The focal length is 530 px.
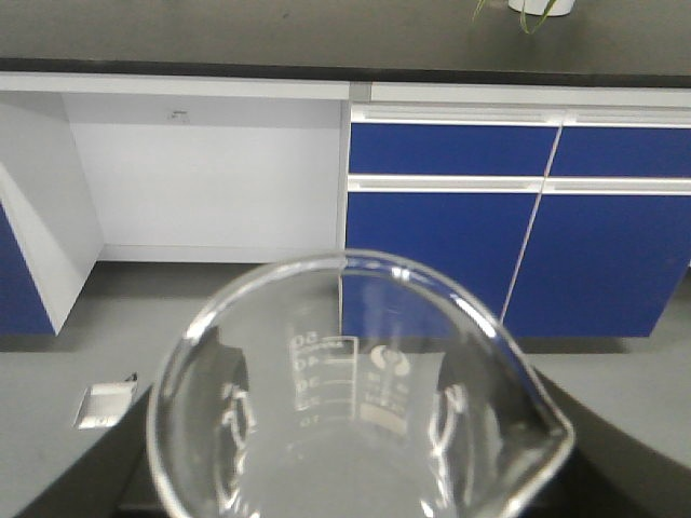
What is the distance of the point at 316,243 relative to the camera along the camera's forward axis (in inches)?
62.39

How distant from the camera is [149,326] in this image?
144.6 cm

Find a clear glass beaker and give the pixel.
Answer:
[356,410]

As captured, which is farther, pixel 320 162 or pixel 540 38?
pixel 320 162

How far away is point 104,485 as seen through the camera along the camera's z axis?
0.235 ft

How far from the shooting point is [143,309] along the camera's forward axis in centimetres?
149.7

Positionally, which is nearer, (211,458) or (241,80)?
(211,458)

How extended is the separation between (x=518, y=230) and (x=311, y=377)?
3.610ft

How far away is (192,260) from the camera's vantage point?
161.1cm

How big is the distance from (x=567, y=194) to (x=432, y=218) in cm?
27.4

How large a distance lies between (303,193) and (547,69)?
736mm

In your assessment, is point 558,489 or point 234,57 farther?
point 234,57

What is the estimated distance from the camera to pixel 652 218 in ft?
3.72

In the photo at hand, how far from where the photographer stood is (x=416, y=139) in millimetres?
1008

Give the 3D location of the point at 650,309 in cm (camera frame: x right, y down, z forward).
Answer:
(73.1, 16.2, 129.1)

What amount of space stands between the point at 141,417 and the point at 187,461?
0.42 inches

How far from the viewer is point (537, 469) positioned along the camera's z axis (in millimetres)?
78

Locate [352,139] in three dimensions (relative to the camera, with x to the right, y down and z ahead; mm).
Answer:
(14, -192, 1002)
